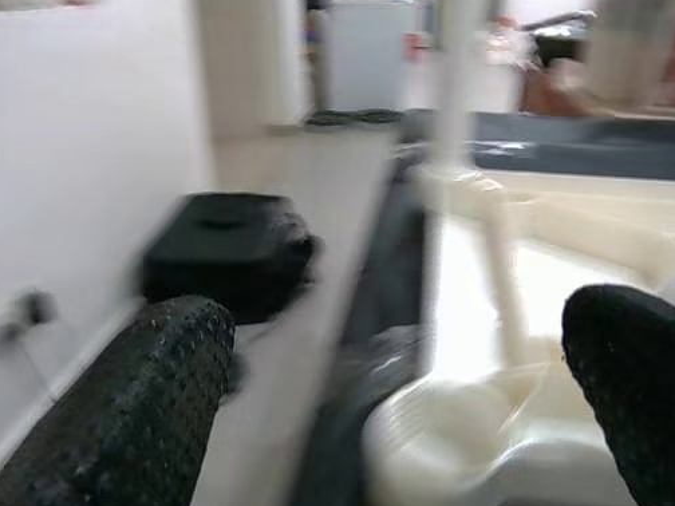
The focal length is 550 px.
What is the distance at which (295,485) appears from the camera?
9.55 inches

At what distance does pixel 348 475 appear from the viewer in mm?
218

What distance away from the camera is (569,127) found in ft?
2.470

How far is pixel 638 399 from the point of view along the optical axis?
0.248 ft

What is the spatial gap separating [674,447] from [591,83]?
109.1 cm

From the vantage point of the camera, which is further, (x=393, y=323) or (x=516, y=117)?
(x=516, y=117)

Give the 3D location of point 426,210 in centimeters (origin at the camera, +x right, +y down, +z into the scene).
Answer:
(7.9, -3.7, 48.0)

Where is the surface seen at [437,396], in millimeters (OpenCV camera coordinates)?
(40, 57, 212)

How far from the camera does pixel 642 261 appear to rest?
365 mm

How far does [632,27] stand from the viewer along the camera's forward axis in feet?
2.913

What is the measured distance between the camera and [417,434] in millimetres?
204

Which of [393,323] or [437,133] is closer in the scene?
[393,323]

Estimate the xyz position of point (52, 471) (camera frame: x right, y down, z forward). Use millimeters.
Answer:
(-30, 23, 57)

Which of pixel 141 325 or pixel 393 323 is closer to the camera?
pixel 141 325

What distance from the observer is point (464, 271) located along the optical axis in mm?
347

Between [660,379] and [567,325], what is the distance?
0.028 m

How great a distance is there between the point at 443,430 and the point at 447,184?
1.003 feet

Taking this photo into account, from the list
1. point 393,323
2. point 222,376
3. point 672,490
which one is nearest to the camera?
point 672,490

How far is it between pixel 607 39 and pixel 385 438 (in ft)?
3.246

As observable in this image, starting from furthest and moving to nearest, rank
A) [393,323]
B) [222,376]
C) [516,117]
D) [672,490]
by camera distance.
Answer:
[516,117] → [393,323] → [222,376] → [672,490]

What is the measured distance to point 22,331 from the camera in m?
1.032

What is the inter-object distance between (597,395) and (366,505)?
0.142 meters

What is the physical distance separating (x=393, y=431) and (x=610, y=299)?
0.141 metres
